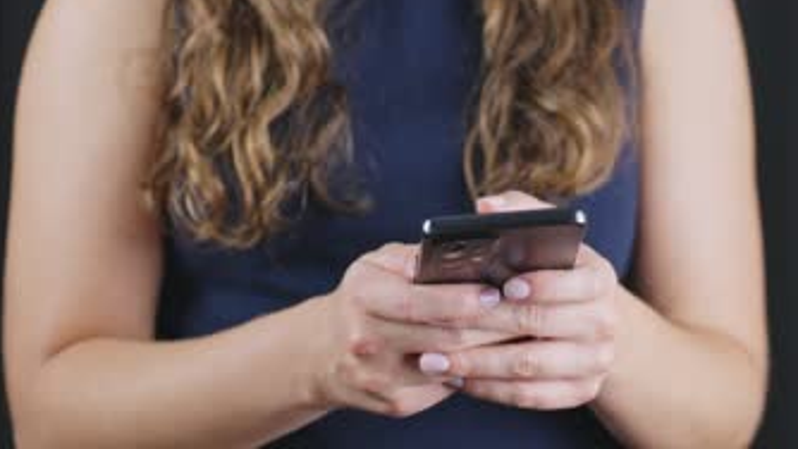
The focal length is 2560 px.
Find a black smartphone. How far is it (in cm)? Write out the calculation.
Pixel: (500, 244)
Opposite edges: (419, 256), (584, 232)
Apparent size = sqrt((584 - 419)^2 + (256 - 232)^2) = 167 px
Actual size ≈ 7.6 cm
Distance from the camera = focal length * actual size / apparent size = 2560 * 7.6 / 167 = 116.5 cm
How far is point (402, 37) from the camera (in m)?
1.451
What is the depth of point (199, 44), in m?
1.396
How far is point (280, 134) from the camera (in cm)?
140.8
